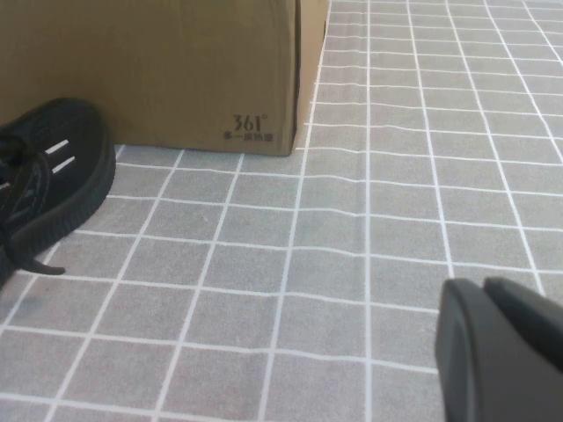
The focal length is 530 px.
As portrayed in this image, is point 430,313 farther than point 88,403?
Yes

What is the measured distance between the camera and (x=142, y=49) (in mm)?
362

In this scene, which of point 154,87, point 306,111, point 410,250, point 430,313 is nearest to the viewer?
point 430,313

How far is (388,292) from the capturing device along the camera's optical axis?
29.8cm

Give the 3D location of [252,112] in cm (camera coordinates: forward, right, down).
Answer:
(38.2, -1.6, -7.6)

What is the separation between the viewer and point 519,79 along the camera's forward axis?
1.662 ft

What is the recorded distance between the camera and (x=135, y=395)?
25.0 cm

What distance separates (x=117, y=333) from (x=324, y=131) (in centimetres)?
24.0

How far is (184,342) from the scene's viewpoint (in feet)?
0.90

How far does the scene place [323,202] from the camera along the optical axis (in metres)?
0.36

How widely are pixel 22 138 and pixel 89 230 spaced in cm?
6.9

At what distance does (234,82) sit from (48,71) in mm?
137

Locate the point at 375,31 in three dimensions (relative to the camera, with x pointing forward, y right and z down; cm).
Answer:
(60.4, 11.4, -21.1)

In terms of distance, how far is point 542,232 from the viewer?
1.108ft

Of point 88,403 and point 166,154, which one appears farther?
point 166,154

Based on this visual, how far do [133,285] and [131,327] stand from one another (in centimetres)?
3.1

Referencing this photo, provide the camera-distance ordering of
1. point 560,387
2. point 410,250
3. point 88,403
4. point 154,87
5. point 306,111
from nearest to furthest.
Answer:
1. point 560,387
2. point 88,403
3. point 410,250
4. point 154,87
5. point 306,111

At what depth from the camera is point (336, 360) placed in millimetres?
263

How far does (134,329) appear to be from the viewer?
0.918 ft

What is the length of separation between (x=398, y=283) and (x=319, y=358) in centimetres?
7.0

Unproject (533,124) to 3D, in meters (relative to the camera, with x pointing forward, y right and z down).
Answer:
(0.443, 0.215, -0.077)

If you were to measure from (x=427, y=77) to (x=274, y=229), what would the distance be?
0.876 feet

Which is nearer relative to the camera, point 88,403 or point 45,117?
point 88,403
